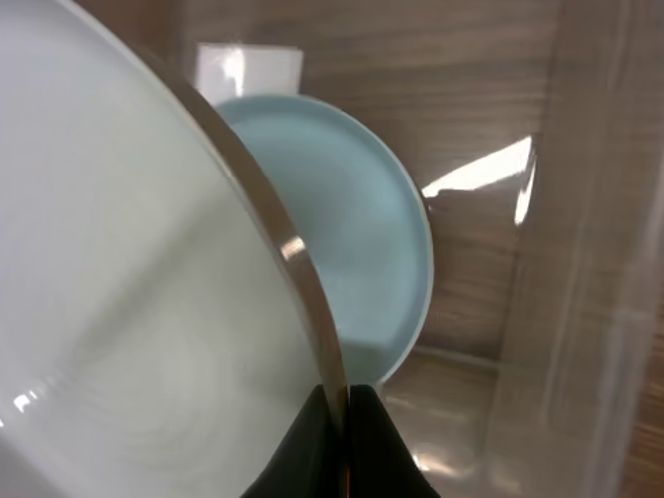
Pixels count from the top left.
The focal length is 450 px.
**Question:** the spot at 619,271 or the white label at 248,64 nearer to camera
**Answer:** The spot at 619,271

**Question:** the spot at 497,94 or the spot at 219,38 nearer to camera
**Answer:** The spot at 497,94

**Question:** Next, the distance between the spot at 559,360 and the white label at 248,64. Round it.
**Answer:** 25 cm

**Question:** Tell me if the spot at 592,459 is nearer to the camera than 50 cm. Yes or no?
**Answer:** Yes

**Question:** From where this photo was taken, how far away is the spot at 559,360? Round it.
**Answer:** 25 cm

**Question:** Camera-to-spot at 372,251 range? Round it.
**Answer:** 25 cm

**Question:** Is the spot at 502,354 at less than 10 cm from the camera? Yes or no?
**Answer:** No

**Question:** If you stretched a string from the spot at 619,271 straight to the spot at 219,38, how long would it be? Round it.
**Answer:** 27 cm

